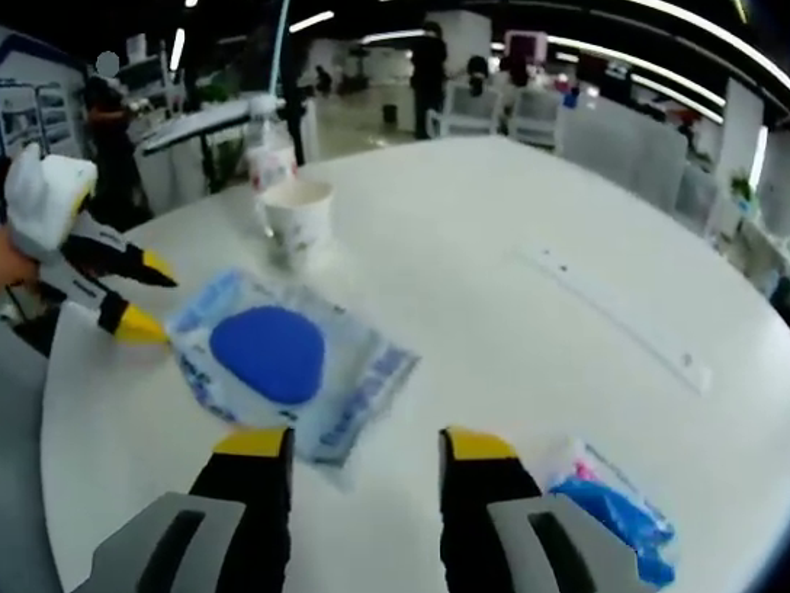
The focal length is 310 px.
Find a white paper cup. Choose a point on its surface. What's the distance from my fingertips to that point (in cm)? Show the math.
Where the fingertips would meet: at (386, 420), depth ≈ 12.8 cm
White paper cup: at (286, 220), depth ≈ 26.9 cm
Ahead = object depth - fingertip depth = 26.9 - 12.8 = 14.1 cm
Right of the fingertips ≈ -7.8 cm
Down from the fingertips ≈ -12.3 cm
Distance = √(ahead² + right² + down²) = √(14.1² + (-7.8)² + (-12.3)²) = 20.3 cm
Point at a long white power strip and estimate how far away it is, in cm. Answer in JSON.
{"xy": [590, 289], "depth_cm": 27.8}
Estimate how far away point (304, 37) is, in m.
3.643
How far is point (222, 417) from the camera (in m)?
0.193
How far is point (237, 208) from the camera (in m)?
0.455
